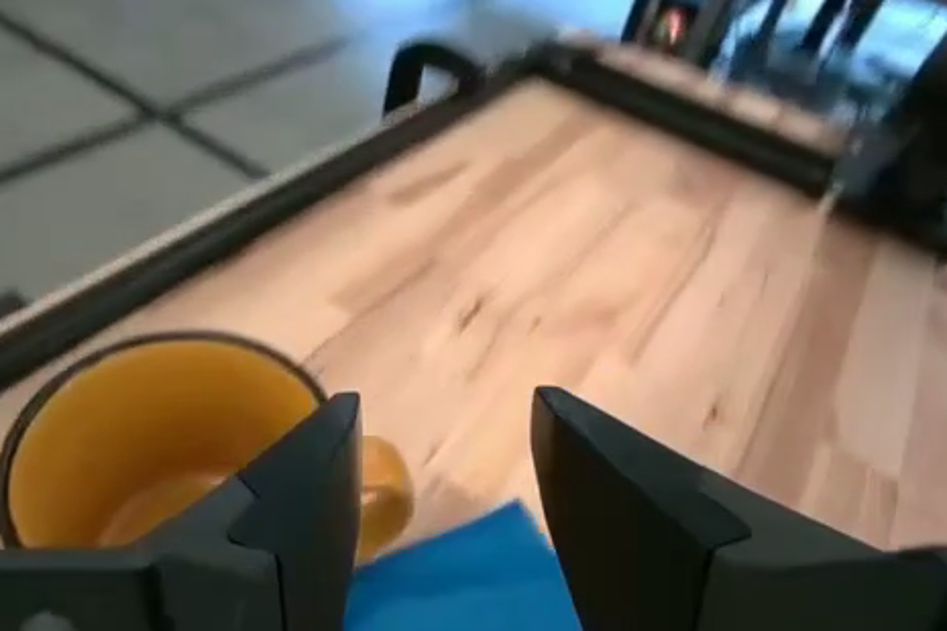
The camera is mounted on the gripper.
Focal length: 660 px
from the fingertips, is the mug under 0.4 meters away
yes
